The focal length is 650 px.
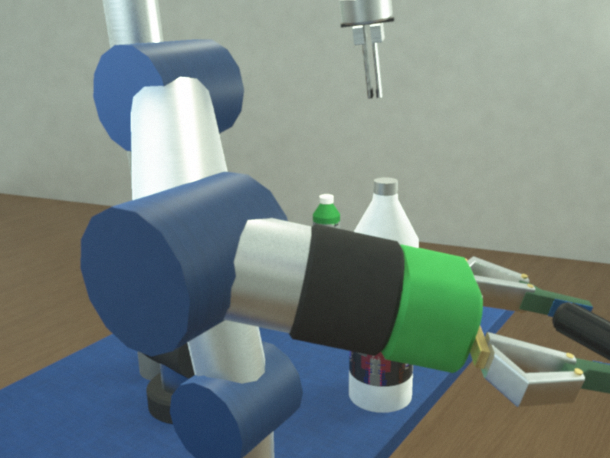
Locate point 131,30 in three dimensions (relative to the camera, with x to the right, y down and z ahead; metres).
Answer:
(-0.186, -0.213, 0.701)

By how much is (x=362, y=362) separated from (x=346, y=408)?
0.243ft

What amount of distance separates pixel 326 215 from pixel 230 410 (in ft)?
2.769

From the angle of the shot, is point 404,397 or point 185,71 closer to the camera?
point 185,71

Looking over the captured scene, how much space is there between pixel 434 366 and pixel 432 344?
1.9 cm

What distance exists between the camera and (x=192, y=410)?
2.006ft

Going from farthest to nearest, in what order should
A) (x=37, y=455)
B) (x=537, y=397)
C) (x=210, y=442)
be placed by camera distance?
(x=37, y=455), (x=210, y=442), (x=537, y=397)

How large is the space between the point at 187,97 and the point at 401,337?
0.255 meters

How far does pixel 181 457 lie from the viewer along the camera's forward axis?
2.625 ft

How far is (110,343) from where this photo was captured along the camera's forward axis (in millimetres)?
1077

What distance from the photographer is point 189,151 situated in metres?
0.445

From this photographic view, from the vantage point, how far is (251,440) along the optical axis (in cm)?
59.9

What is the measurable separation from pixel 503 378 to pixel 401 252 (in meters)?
0.092

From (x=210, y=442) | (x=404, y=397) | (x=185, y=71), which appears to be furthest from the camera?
(x=404, y=397)

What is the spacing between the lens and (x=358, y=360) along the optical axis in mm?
876

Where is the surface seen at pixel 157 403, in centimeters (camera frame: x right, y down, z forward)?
(-19.4, 22.8, 85.8)

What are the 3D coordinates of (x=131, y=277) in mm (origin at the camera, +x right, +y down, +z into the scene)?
(-99, 27, 371)

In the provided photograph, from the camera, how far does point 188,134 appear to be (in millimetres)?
462

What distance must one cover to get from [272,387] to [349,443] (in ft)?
0.804

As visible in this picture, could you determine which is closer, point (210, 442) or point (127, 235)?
point (127, 235)

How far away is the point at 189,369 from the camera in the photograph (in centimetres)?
84.1

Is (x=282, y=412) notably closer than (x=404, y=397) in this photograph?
Yes

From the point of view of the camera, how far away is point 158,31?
72.1 cm
